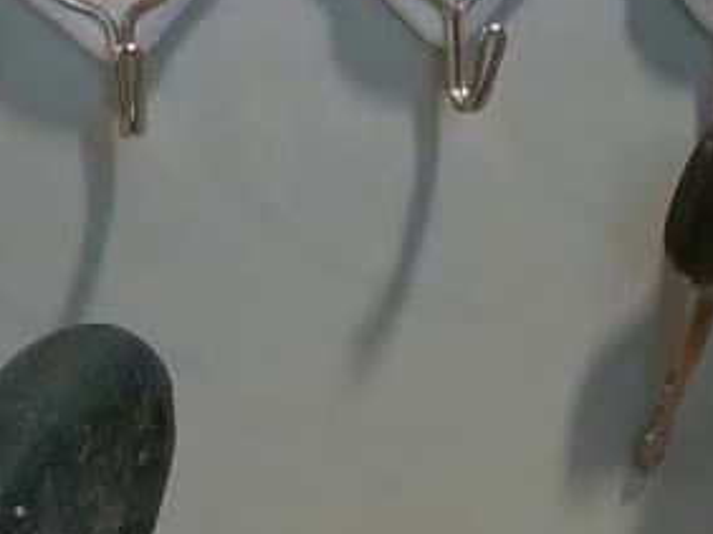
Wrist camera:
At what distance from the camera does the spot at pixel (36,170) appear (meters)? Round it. 0.18 meters or so.
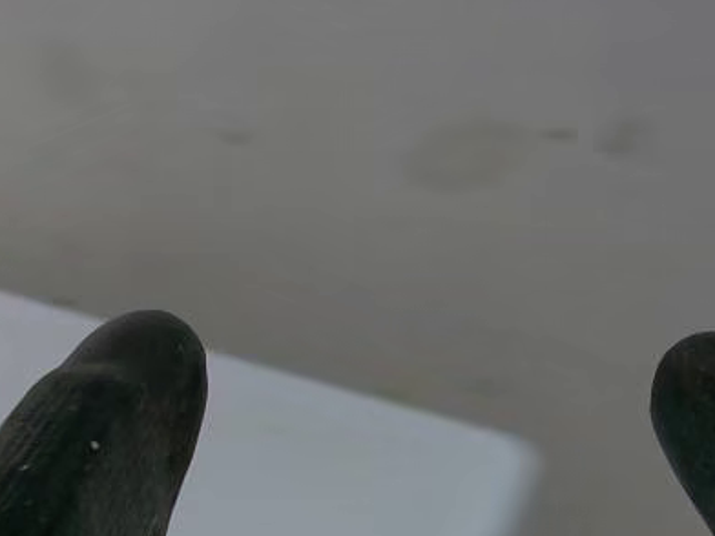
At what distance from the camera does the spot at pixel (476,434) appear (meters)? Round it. 0.41 meters or so.
